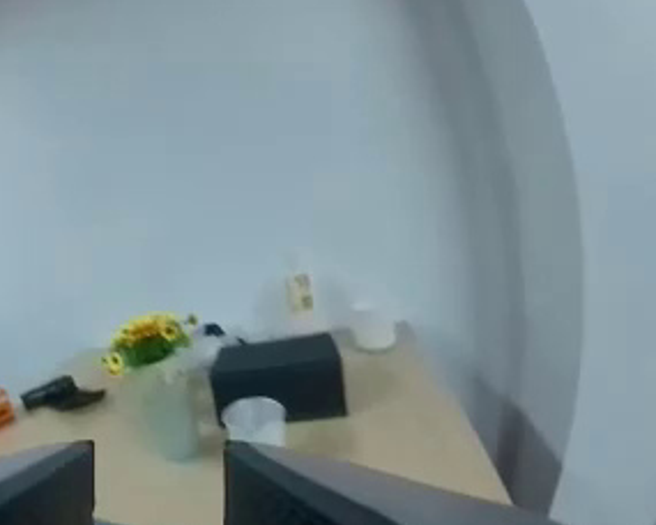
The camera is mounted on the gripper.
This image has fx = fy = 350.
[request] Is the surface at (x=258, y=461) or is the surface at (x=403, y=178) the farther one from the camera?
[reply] The surface at (x=403, y=178).
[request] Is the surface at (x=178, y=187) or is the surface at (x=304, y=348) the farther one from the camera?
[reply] The surface at (x=178, y=187).
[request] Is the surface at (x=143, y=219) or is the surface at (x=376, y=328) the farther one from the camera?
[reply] The surface at (x=143, y=219).
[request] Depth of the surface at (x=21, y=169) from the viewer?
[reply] 0.865 meters.
